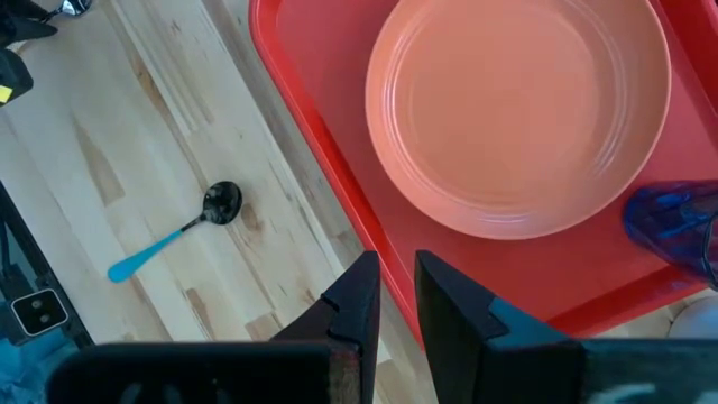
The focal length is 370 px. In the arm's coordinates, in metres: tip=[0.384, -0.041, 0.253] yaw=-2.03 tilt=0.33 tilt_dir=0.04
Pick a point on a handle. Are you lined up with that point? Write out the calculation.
Handle: at (123, 269)
Spot straight below the gripper: (418, 206)
Error right in the picture ≈ -0.334 m
Error up in the picture ≈ -0.080 m
Picture right, in the arm's axes = (cos(yaw), sin(yaw)) = (cos(-2.03), sin(-2.03)) = (-0.443, -0.896)
Picture up, in the arm's axes = (-sin(yaw), cos(yaw)) = (0.896, -0.443)
Move = error right × picture right + error up × picture up = -0.334 × (-0.443, -0.896) + (-0.080) × (0.896, -0.443) = (0.076, 0.335) m
Target = tip + move = (0.384, -0.041) + (0.076, 0.335) = (0.460, 0.294) m
Distance to move = √(0.076² + 0.335²) = 0.344 m
Lined up (within 0.02 m)? 0.344 ≥ 0.02, so no
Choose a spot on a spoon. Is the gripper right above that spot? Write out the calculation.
Spoon: at (222, 196)
Spot straight below the gripper: (418, 206)
Error right in the picture ≈ -0.196 m
Error up in the picture ≈ 0.006 m
Picture right, in the arm's axes = (cos(yaw), sin(yaw)) = (cos(-2.03), sin(-2.03)) = (-0.443, -0.896)
Picture up, in the arm's axes = (-sin(yaw), cos(yaw)) = (0.896, -0.443)
Move = error right × picture right + error up × picture up = -0.196 × (-0.443, -0.896) + 0.006 × (0.896, -0.443) = (0.092, 0.173) m
Target = tip + move = (0.384, -0.041) + (0.092, 0.173) = (0.476, 0.132) m
Distance to move = √(0.092² + 0.173²) = 0.196 m
Lined up (within 0.02 m)? 0.196 ≥ 0.02, so no
